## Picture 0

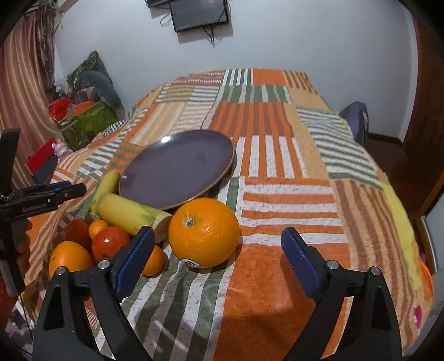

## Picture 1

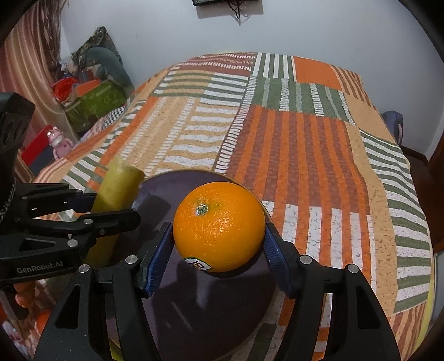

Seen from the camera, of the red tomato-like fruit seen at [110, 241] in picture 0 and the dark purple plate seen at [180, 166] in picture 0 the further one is the dark purple plate.
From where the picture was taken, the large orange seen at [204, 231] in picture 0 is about 4.9 inches away.
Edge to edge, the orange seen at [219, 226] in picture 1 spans 2.3 inches.
